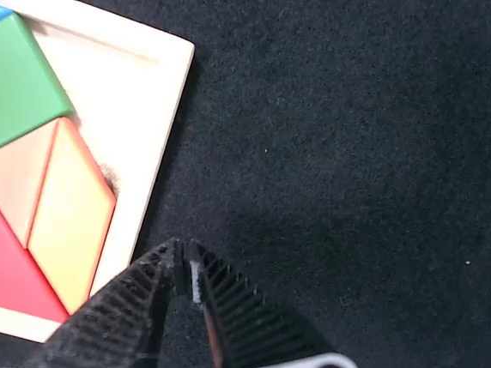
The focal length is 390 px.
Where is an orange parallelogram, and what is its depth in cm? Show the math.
Location: (72, 214)
Edge pixels: (36, 210), (108, 227)
Apparent size = √((108 - 36)² + (227 - 210)²) = 74 px
Real size ≈ 2.6 cm
Depth = focal length × real size / apparent size = 390 × 2.6 / 74 = 13.7 cm
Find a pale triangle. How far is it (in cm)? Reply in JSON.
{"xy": [15, 177], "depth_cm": 13.8}
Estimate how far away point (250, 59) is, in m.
0.148
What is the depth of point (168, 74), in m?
0.141
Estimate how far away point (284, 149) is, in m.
0.153
